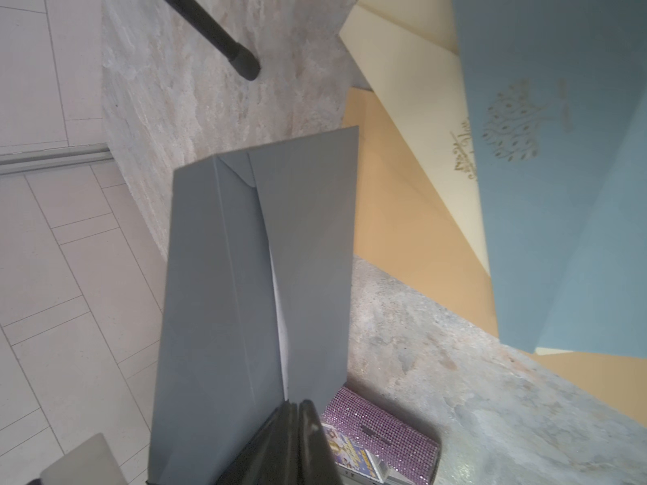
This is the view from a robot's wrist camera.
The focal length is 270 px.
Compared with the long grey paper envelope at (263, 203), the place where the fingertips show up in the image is lower.
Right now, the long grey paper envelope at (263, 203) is 8 cm from the gripper tips.
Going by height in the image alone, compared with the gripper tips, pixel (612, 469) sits lower.
